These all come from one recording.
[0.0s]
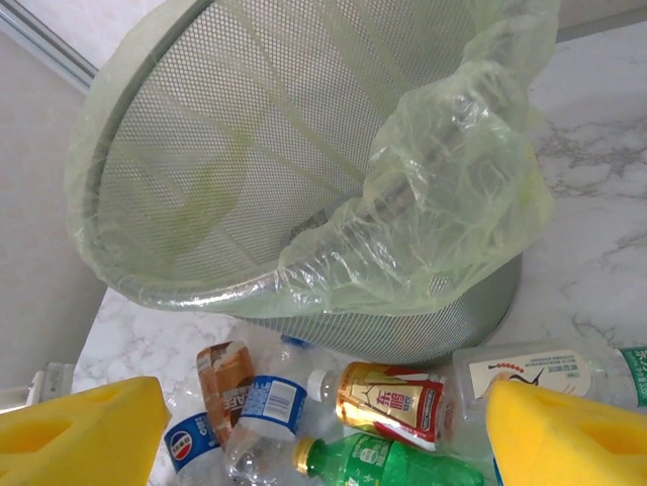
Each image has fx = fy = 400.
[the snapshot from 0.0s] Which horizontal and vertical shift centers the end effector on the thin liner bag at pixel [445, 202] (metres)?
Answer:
0.038 m right, then 0.031 m up
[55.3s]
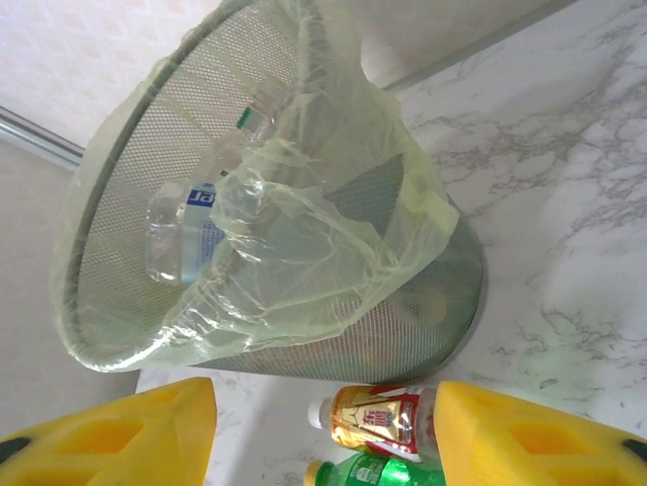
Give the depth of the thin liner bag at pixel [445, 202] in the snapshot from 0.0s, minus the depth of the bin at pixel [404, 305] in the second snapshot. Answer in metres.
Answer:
-0.151 m
